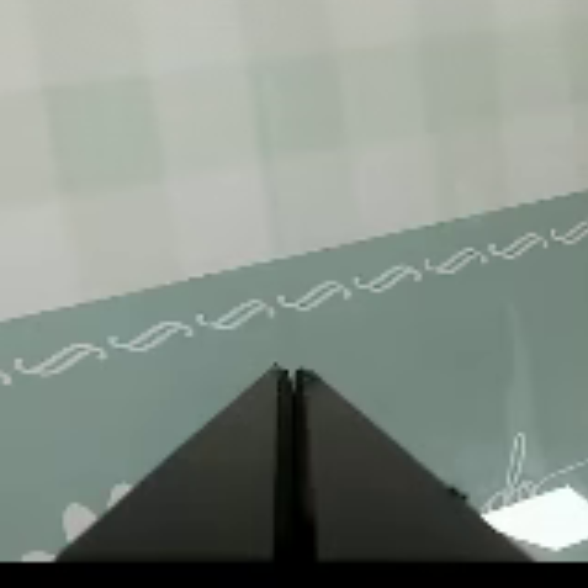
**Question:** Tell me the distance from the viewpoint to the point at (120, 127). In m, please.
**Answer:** I'd say 0.318 m.

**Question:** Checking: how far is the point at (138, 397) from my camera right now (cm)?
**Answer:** That's 33.5 cm.

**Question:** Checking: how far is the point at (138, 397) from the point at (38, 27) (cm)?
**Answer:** They're about 13.7 cm apart.

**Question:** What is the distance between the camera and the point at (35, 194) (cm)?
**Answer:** It's about 31.1 cm away.

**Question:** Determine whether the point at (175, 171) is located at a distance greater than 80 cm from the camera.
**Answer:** No

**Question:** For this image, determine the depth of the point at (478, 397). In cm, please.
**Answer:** 39.3 cm or so.

